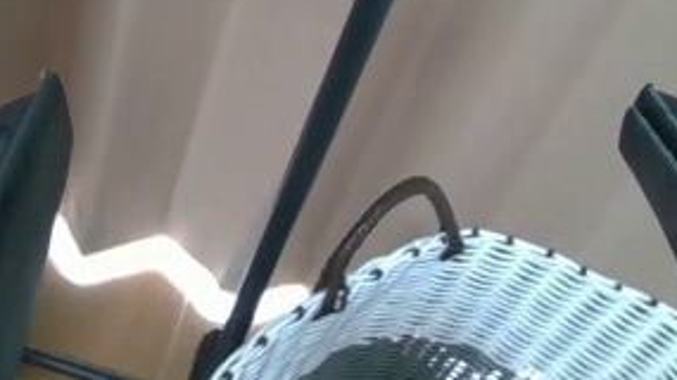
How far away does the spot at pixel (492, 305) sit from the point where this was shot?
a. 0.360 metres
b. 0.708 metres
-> b
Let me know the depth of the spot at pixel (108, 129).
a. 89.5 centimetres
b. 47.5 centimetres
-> a
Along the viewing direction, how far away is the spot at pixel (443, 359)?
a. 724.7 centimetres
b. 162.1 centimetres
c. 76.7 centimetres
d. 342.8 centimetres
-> c
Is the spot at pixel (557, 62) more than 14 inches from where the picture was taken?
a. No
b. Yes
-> b
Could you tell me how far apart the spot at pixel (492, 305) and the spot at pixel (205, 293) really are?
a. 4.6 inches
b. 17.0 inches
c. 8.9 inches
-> b
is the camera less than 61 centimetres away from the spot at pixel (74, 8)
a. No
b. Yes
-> a
